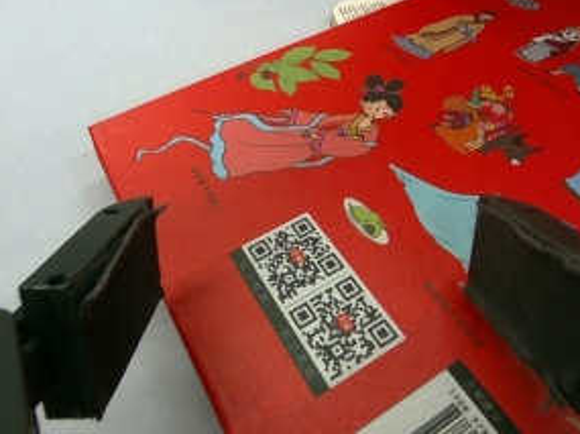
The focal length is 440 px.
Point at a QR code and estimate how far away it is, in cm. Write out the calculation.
Location: (332, 324)
Edges: (275, 229), (360, 368)
Size in pixels = sqrt((360 - 275)**2 + (368 - 229)**2) = 163 px
Real size ~ 4.2 cm
Distance from the camera = focal length * real size / size in pixels = 440 * 4.2 / 163 = 11.3 cm
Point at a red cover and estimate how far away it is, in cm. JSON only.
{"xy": [546, 74], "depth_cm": 15.9}
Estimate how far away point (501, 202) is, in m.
0.086
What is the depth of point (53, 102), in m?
0.199
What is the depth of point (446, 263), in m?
0.108
